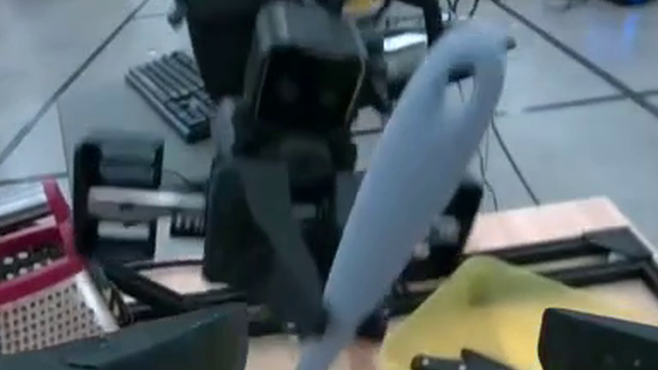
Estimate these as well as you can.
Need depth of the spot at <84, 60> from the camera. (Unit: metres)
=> approx. 4.114 metres
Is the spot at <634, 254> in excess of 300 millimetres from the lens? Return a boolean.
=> true
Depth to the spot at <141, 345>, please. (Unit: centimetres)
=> approx. 7.2 centimetres
